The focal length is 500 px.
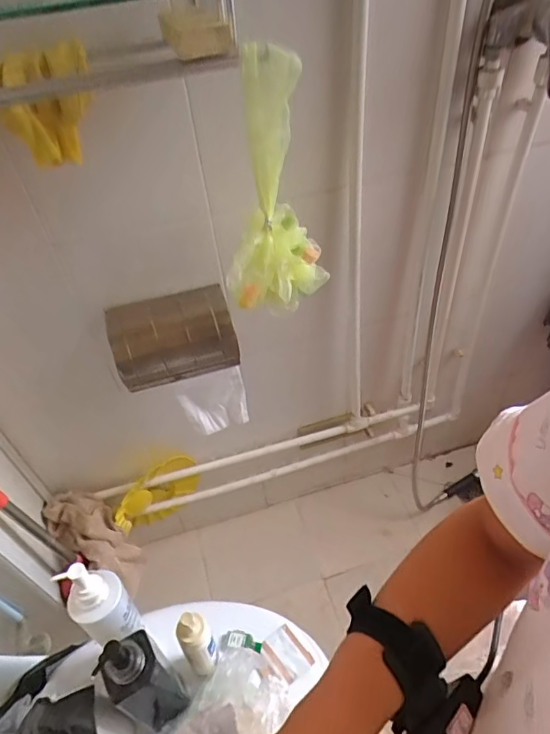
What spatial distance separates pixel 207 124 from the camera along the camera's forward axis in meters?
0.65

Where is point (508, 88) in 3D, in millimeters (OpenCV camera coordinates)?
(417, -497, 885)

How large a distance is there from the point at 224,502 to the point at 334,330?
0.69 metres

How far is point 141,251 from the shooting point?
966 millimetres

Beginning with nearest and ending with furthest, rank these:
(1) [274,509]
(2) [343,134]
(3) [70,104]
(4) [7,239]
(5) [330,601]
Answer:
1. (3) [70,104]
2. (2) [343,134]
3. (4) [7,239]
4. (5) [330,601]
5. (1) [274,509]

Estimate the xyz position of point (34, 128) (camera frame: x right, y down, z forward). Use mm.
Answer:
(-274, -272, 566)

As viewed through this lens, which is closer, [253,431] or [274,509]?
[253,431]

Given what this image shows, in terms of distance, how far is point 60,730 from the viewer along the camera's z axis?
63.3 centimetres

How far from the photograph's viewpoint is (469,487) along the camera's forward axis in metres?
1.59

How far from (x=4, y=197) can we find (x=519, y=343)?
1.28 metres

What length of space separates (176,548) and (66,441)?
424mm

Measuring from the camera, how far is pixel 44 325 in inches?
43.43

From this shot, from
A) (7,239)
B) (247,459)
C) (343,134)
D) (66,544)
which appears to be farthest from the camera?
(247,459)

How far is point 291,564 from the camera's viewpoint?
1.52 meters

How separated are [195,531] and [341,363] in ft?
2.21

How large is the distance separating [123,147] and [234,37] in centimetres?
34.5

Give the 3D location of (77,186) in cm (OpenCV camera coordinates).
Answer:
(-35.1, -32.2, 88.2)

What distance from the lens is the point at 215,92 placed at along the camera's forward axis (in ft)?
1.94

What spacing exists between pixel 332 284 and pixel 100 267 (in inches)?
18.59

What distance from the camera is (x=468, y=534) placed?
1.192 feet

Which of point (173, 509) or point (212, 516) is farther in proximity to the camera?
point (212, 516)

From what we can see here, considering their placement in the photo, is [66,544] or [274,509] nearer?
[66,544]

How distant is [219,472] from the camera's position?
4.198 feet
